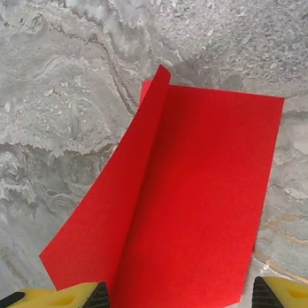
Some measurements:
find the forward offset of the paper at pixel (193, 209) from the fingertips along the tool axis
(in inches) approx. 3.5 in
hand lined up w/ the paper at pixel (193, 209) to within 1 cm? nope
